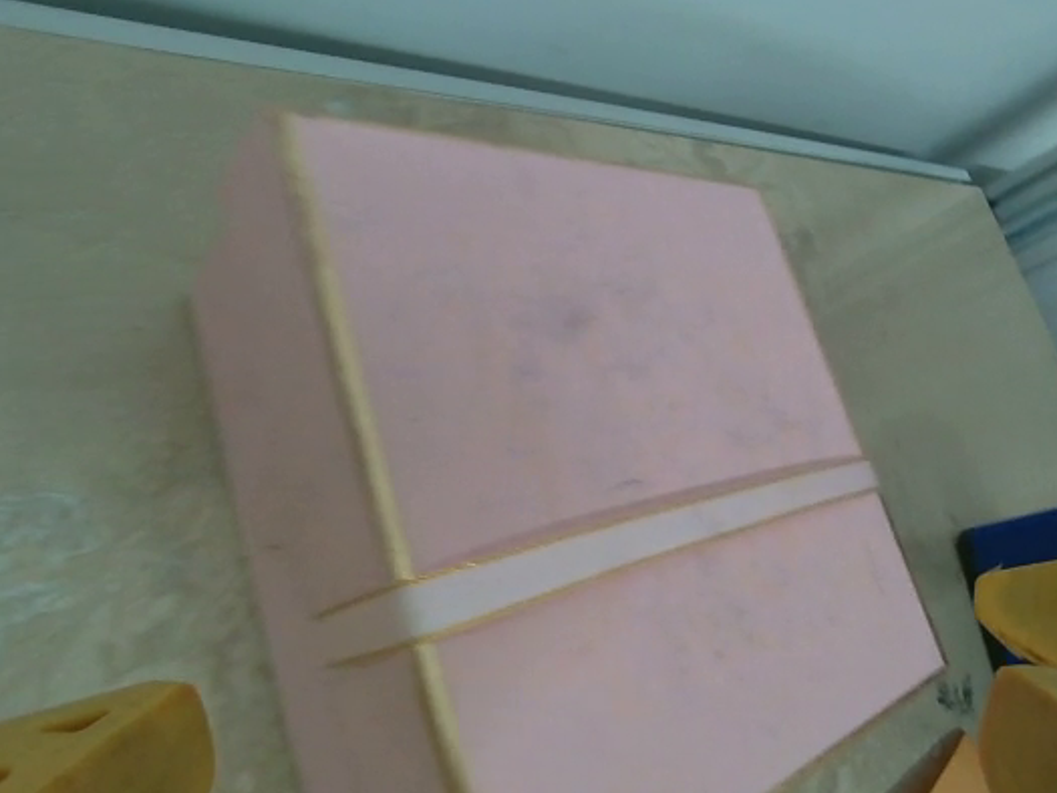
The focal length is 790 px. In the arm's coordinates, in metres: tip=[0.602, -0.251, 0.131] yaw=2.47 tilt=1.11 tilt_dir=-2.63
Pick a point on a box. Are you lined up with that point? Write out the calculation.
Box: pixel (580, 578)
Spot straight below the gripper: (434, 742)
Error right in the image ≈ 0.023 m
Error up in the image ≈ 0.029 m
Image right, in the arm's axes = (cos(yaw), sin(yaw)) = (cos(2.47), sin(2.47)) = (-0.783, 0.622)
Image up, in the arm's axes = (-sin(yaw), cos(yaw)) = (-0.622, -0.783)
Move = error right × image right + error up × image up = 0.023 × (-0.783, 0.622) + 0.029 × (-0.622, -0.783) = (-0.036, -0.008) m
New position = tip + move = (0.602, -0.251) + (-0.036, -0.008) = (0.566, -0.259) m
Length of the move = √((-0.036)² + (-0.008)²) = 0.037 m
Lined up (within 0.02 m)? 0.037 ≥ 0.02, so no
